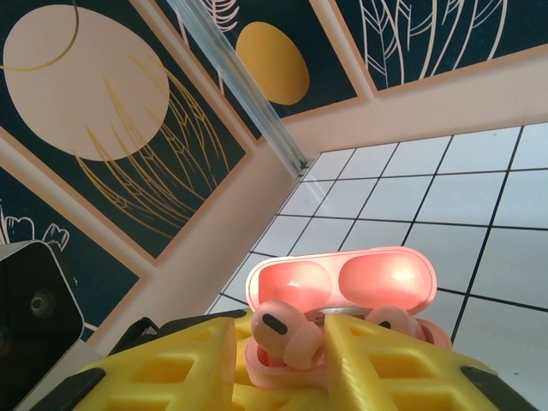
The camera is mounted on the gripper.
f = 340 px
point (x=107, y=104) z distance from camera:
59 centimeters.
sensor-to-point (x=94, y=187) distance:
57 centimeters.
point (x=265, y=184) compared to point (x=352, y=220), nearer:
Point (x=352, y=220).
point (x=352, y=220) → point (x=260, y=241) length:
20 centimeters.
